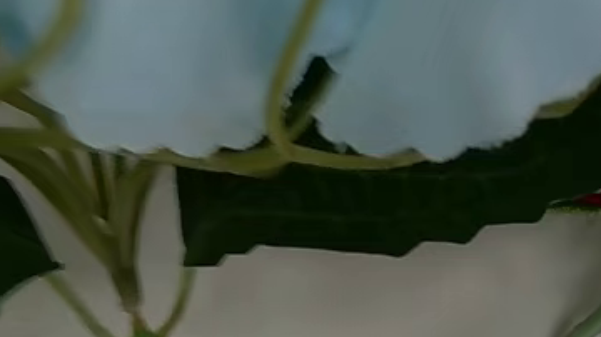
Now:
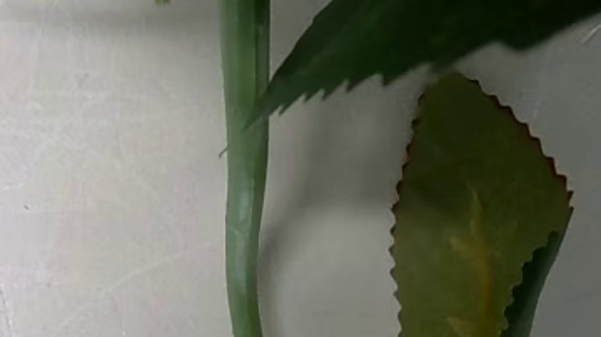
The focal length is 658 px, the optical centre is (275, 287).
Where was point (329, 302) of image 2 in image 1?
out of view
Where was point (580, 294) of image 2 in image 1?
out of view
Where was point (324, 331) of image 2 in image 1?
out of view
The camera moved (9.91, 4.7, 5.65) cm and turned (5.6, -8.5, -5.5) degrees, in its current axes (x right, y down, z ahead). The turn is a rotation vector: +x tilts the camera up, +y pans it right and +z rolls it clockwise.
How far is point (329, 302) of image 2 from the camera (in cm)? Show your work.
Match in image 1: out of view, so can't triangulate
Depth by eye: about 10.4 cm
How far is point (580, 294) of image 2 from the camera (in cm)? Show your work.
Match in image 1: out of view, so can't triangulate
Depth by eye: about 10.2 cm
